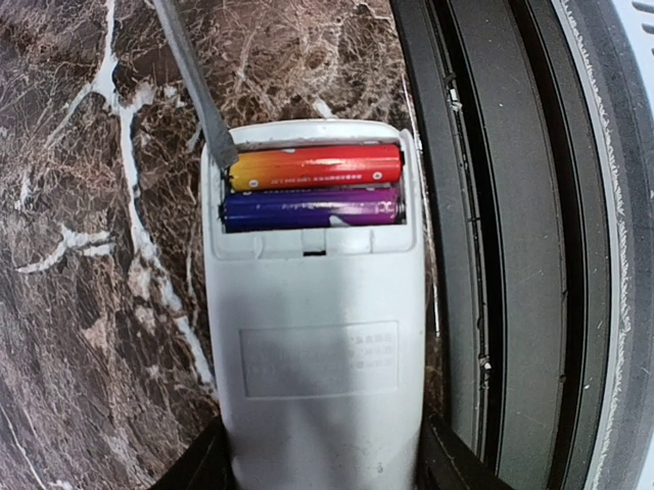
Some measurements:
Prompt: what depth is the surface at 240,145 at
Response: 3.4 inches

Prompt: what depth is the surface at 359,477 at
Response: 3.1 inches

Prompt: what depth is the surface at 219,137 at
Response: 3.1 inches

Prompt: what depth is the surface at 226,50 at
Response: 4.1 inches

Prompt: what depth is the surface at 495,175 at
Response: 3.5 inches

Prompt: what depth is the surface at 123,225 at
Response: 4.4 inches

